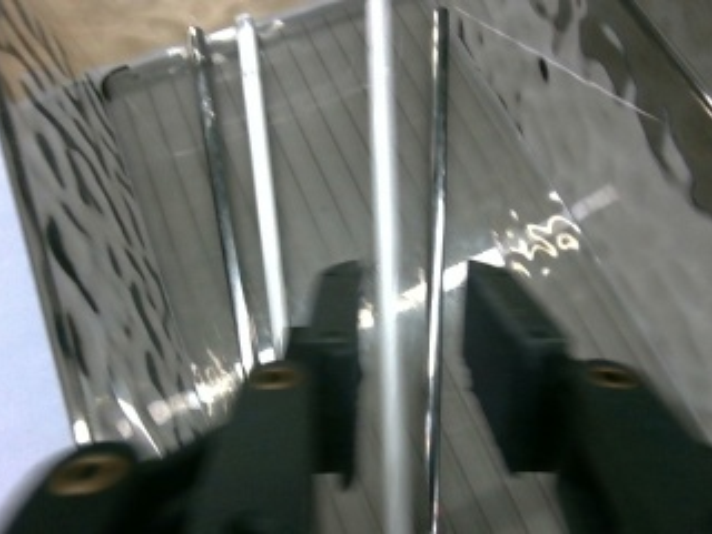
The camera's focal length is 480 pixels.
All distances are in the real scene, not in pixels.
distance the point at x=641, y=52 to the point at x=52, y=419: 20.8 centimetres.
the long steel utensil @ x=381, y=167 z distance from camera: 19.0 centimetres.
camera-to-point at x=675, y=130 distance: 12.2 centimetres.
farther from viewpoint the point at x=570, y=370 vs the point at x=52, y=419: The point at x=52, y=419.
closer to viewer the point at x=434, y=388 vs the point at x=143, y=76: The point at x=434, y=388.
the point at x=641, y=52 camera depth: 12.2 centimetres.
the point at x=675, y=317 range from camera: 14.7 centimetres.
